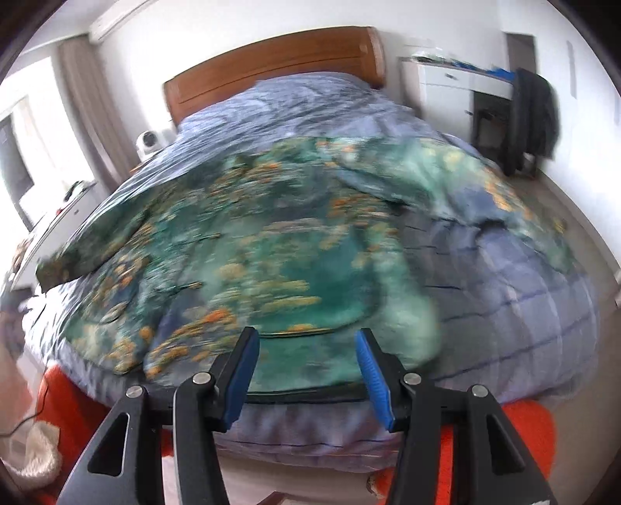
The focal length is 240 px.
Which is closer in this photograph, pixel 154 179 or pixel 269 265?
pixel 269 265

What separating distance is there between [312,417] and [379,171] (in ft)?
1.210

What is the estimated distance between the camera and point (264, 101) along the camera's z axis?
4.048 feet

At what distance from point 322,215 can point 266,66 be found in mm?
1782

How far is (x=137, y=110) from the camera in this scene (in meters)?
1.527

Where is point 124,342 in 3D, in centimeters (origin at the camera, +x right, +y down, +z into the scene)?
(-22.3, 9.0, 21.8)

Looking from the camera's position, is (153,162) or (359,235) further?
(153,162)

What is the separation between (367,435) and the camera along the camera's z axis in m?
0.162

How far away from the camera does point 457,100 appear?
1088 millimetres

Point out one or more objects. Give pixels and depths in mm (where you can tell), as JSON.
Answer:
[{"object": "green jacket", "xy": [280, 248], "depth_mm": 276}, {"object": "blue checked bed", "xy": [543, 310]}, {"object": "wooden headboard", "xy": [272, 66], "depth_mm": 1297}]

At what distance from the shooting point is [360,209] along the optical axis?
1.011 feet

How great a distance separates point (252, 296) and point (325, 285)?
0.073 m

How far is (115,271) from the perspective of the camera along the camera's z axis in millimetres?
345

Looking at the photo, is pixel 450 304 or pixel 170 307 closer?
pixel 450 304

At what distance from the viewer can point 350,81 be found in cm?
119.6

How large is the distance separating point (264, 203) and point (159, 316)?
0.754 feet

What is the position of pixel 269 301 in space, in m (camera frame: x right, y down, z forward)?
(-0.035, 0.031, 0.223)

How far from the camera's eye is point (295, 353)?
0.175m
